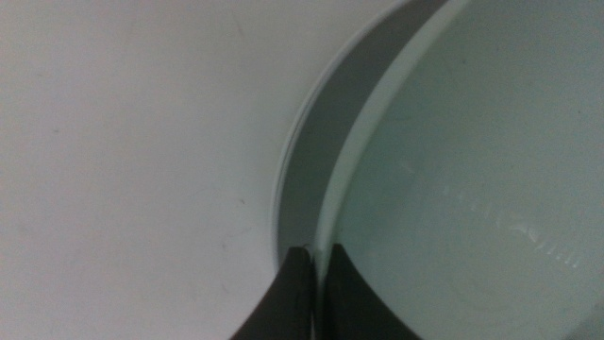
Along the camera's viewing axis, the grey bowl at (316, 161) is 17.5 cm out.
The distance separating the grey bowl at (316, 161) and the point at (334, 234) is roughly 5.3 cm.
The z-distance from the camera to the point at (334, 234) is 12.7 cm.
